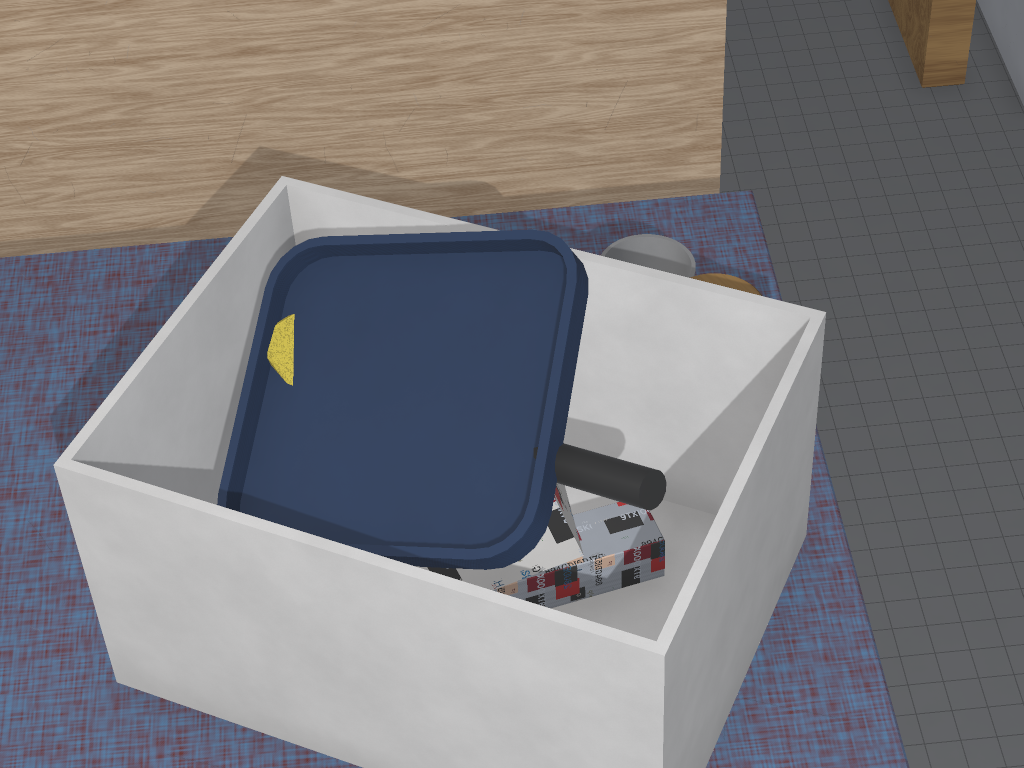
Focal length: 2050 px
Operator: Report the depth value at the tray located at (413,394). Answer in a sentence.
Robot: The tray located at (413,394) is at a depth of 132 cm.
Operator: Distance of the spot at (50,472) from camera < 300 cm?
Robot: yes
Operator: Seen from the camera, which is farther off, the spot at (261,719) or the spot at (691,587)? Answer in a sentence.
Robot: From the camera's viewpoint, the farther of the spot at (261,719) and the spot at (691,587) is the spot at (261,719).
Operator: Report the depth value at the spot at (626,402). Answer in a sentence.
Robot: From the viewpoint of this photo, the spot at (626,402) is 146 cm away.
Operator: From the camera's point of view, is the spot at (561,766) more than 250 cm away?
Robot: no
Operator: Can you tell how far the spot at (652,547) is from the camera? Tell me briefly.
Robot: The spot at (652,547) is at a depth of 143 cm.
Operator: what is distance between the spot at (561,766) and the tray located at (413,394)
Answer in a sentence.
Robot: Taking depth into account, the spot at (561,766) and the tray located at (413,394) are 25 cm apart.
